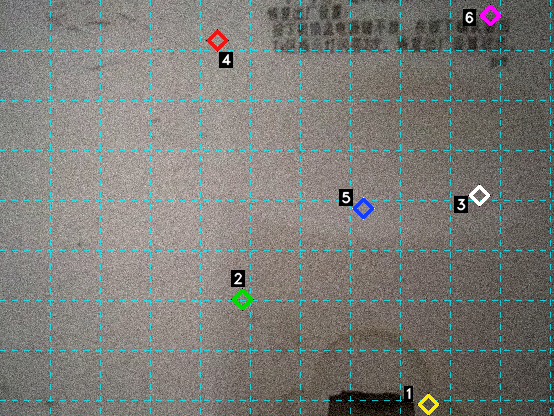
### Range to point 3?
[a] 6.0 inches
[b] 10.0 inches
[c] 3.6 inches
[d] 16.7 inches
c

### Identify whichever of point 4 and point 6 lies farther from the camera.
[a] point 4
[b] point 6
a

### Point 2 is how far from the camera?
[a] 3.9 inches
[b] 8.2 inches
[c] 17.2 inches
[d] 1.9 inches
a

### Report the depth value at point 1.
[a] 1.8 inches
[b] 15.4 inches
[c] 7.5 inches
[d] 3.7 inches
d

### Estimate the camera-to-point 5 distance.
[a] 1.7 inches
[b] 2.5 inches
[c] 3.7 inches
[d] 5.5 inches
c

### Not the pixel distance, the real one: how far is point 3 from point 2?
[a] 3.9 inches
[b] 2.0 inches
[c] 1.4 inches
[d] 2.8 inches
c

